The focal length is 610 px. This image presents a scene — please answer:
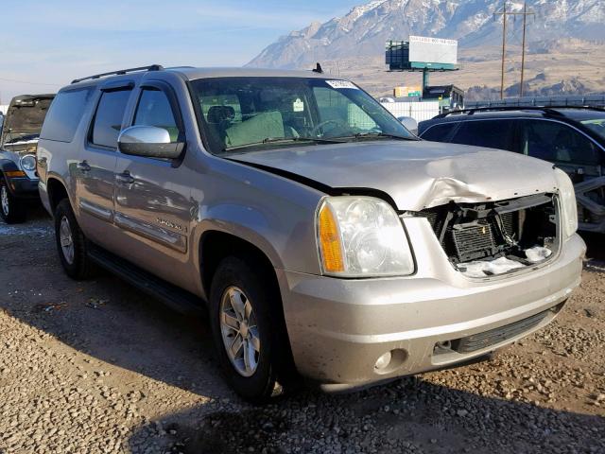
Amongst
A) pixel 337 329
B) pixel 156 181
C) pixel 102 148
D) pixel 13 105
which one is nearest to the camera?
pixel 337 329

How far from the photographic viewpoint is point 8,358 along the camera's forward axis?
13.9ft

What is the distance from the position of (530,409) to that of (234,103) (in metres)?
2.60

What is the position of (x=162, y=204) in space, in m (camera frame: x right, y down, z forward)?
(-0.91, -0.14, 3.96)

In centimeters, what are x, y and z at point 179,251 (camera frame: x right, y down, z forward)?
(-78, 15, 387)

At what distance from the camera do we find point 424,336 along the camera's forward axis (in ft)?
9.16

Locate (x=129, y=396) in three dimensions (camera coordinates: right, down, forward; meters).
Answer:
(-1.03, 1.00, 3.61)

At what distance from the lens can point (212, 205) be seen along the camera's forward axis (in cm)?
345

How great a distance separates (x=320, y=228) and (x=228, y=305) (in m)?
1.00

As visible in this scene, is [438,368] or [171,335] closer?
[438,368]

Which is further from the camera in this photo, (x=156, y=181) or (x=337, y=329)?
(x=156, y=181)

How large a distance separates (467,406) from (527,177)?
1289mm

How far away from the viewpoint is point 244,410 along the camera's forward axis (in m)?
3.40

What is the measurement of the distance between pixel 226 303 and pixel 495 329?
4.87 feet

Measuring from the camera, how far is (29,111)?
10773mm

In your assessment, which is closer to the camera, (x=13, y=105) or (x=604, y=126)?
(x=604, y=126)

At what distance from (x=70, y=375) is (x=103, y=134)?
6.89ft

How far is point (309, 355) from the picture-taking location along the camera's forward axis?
2896mm

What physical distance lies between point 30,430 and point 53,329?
163 centimetres

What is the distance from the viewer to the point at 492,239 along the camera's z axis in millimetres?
3270

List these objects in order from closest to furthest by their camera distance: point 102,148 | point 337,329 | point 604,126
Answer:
point 337,329 < point 102,148 < point 604,126

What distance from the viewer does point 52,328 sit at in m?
4.81

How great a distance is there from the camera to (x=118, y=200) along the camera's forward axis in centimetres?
459
